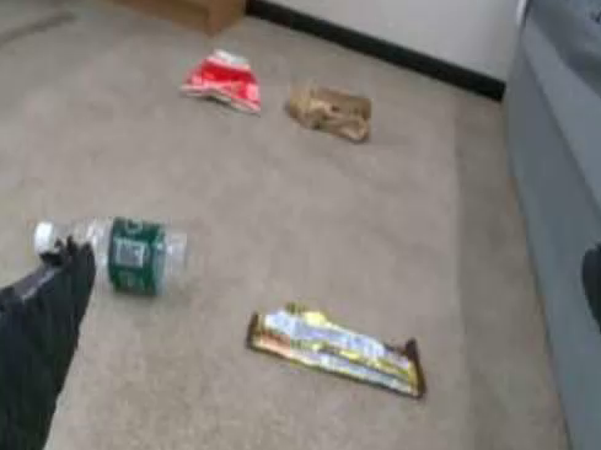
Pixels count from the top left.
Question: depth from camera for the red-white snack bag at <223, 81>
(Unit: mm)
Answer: 1270 mm

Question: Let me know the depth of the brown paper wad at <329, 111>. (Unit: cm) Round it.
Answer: 126 cm

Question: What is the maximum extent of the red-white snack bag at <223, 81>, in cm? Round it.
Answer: 14 cm

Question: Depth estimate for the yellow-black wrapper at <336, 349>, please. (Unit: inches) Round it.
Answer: 28 in

